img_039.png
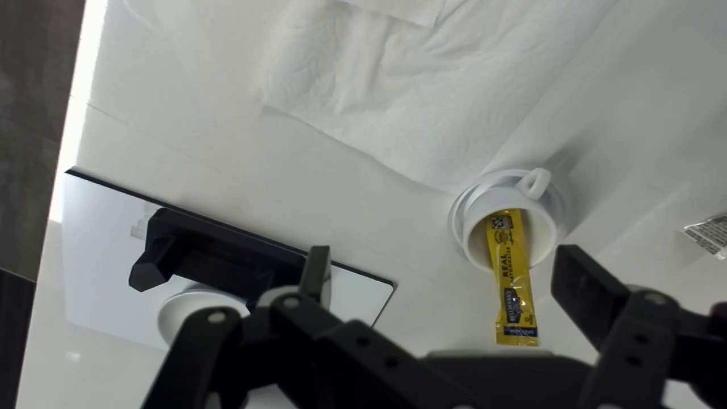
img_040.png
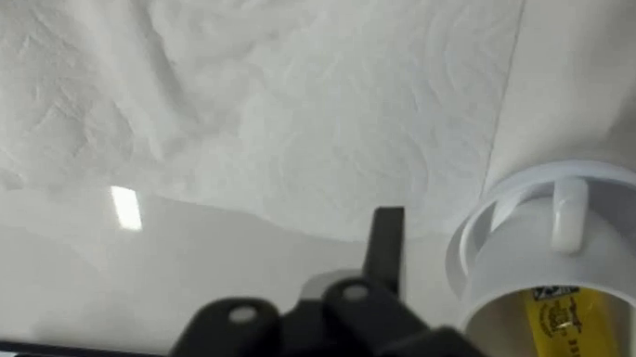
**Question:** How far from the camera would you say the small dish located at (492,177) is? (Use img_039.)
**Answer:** Estimated at 315 millimetres.

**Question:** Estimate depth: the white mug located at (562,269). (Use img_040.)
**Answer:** Estimated at 189 millimetres.

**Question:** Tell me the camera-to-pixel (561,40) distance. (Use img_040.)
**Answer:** Maybe 190 millimetres.

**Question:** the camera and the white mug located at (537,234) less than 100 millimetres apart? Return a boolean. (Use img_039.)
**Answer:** False

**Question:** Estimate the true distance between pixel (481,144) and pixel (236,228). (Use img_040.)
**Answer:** About 110 millimetres apart.

